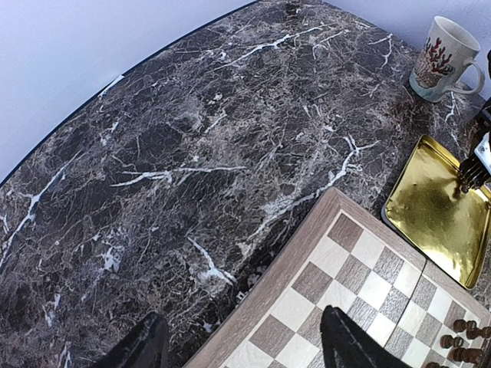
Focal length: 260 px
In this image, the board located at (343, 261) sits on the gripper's right.
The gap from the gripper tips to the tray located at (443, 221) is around 32.5 centimeters.
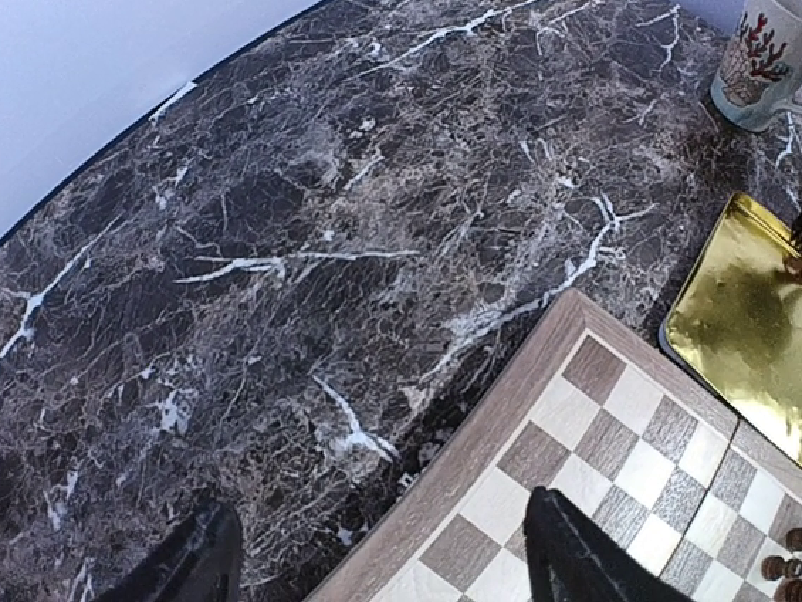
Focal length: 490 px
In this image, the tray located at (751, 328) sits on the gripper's right.
